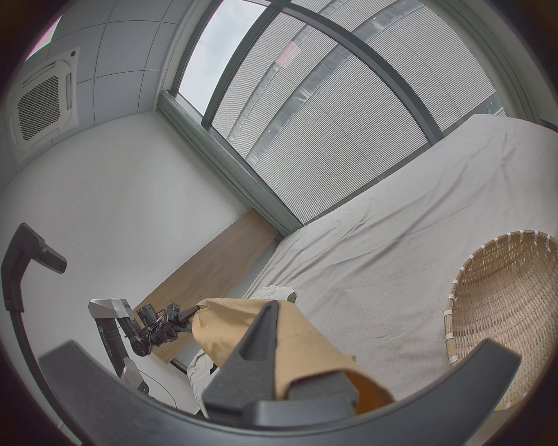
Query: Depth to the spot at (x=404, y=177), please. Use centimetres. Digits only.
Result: 65.9
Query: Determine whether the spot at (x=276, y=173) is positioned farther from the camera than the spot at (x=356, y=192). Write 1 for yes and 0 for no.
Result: 1
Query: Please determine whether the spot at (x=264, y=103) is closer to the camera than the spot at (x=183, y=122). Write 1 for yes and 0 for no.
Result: 1
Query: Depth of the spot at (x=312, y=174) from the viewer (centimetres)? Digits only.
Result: 126.6
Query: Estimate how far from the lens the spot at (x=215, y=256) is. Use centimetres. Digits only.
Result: 115.2
